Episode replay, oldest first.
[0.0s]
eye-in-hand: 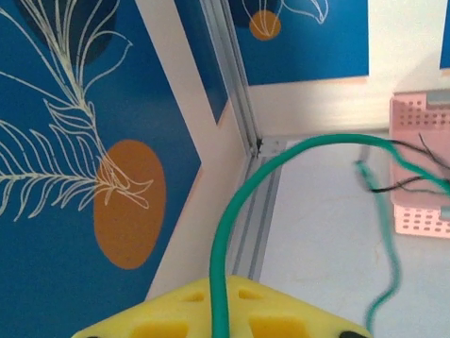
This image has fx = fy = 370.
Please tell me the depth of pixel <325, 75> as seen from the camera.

about 76 centimeters

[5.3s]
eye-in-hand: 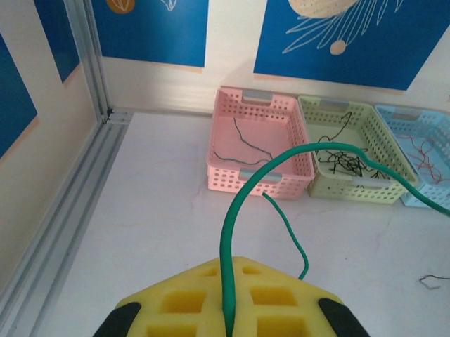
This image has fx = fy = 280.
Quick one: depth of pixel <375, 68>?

about 69 centimeters

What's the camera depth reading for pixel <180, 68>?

about 69 centimeters

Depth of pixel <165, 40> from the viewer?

about 64 centimeters

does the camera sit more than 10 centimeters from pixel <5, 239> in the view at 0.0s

yep

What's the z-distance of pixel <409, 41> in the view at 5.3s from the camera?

about 64 centimeters

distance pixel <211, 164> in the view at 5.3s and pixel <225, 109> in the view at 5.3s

about 28 centimeters

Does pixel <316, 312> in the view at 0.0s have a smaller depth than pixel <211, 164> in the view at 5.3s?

yep

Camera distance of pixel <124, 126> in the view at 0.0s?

about 45 centimeters

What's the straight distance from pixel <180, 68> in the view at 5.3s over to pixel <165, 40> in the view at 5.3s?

about 7 centimeters

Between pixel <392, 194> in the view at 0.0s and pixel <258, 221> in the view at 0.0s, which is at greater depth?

pixel <258, 221> in the view at 0.0s

